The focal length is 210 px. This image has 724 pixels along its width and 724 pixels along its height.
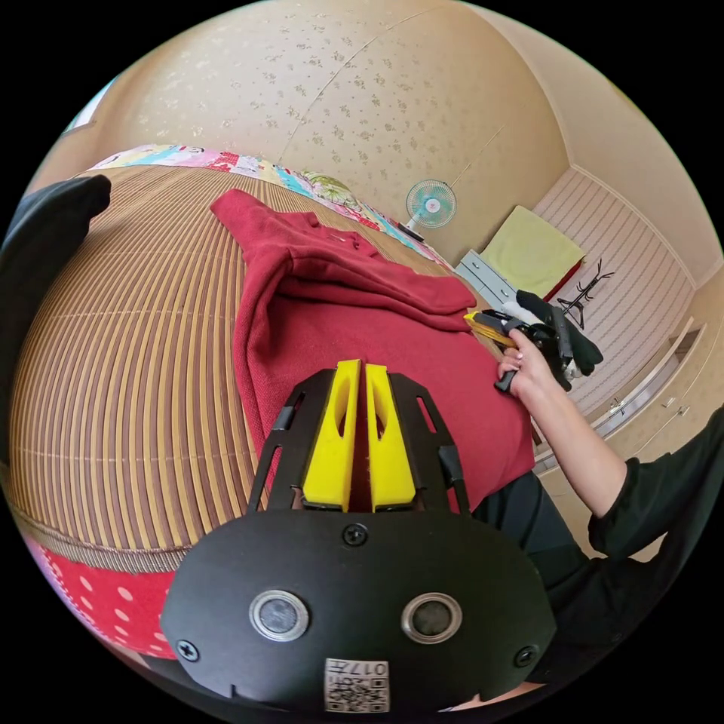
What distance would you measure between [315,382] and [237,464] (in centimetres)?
6.8

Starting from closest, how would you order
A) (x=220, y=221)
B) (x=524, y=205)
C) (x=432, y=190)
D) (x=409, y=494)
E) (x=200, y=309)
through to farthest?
1. (x=409, y=494)
2. (x=200, y=309)
3. (x=220, y=221)
4. (x=432, y=190)
5. (x=524, y=205)

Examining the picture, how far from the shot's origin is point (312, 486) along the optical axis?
6.3 cm

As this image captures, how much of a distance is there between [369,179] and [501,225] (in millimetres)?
1882

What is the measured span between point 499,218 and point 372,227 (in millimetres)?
2257

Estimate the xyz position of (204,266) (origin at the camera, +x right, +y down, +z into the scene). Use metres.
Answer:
(-0.174, -0.111, 0.176)

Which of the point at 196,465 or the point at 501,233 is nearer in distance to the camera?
the point at 196,465

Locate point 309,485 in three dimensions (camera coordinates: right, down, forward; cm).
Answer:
(-1.8, 3.9, 6.3)

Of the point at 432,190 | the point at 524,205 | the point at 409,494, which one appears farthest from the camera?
the point at 524,205

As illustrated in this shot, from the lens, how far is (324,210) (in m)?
0.646

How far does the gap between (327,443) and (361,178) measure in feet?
6.228

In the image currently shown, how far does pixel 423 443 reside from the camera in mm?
79

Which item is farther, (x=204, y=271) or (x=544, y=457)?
(x=544, y=457)

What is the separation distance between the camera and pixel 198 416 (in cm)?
10.4

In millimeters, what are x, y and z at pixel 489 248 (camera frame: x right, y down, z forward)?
(1545, -1485, 2120)

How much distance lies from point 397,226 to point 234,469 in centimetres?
192.8

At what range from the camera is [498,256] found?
6.734ft

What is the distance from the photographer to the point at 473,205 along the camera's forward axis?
1.699 m

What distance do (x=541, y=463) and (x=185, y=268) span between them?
233.6 centimetres

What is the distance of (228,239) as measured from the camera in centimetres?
22.7

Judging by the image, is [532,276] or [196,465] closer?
[196,465]

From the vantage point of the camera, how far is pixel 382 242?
0.753 metres

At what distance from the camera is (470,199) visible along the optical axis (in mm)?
1628
